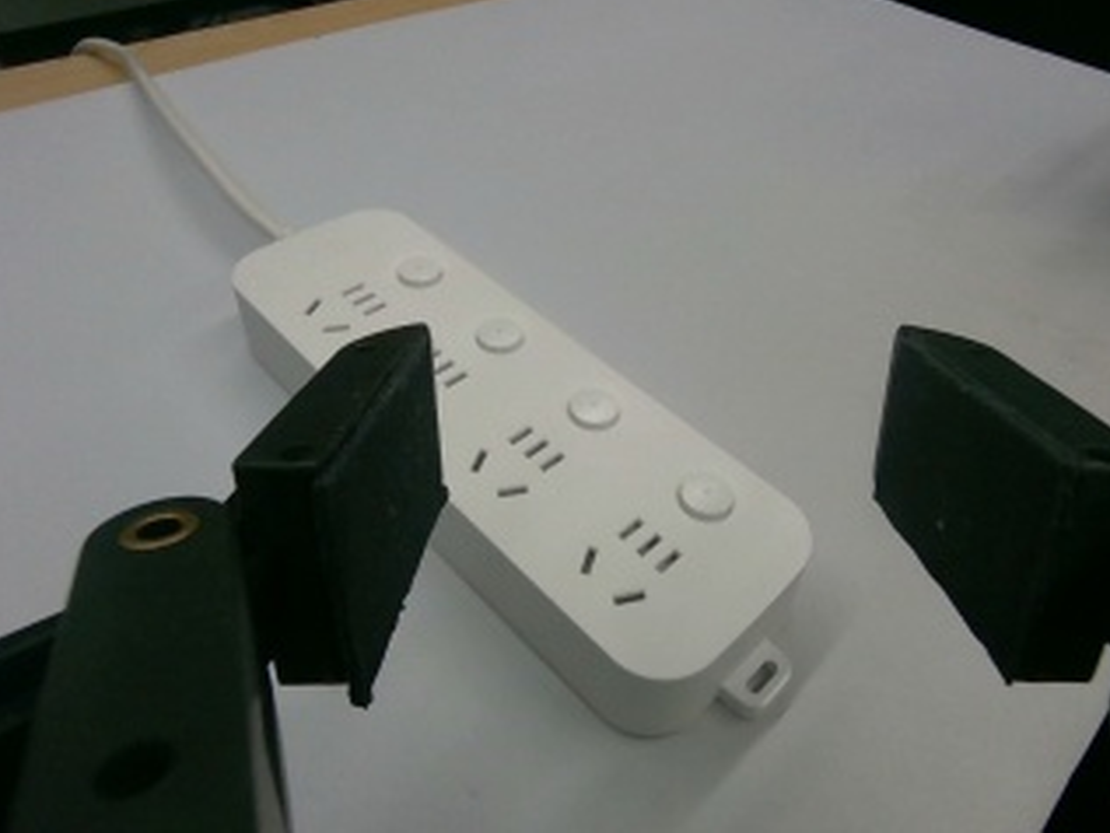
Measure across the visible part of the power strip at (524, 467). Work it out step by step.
Physical size ≈ 7.2 cm
Endpoints: (441, 551), (616, 375)
Apparent size = √((616 - 441)² + (551 - 375)²) = 248 px
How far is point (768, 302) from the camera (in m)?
0.32
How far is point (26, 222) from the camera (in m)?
0.31
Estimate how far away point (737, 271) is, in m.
0.33
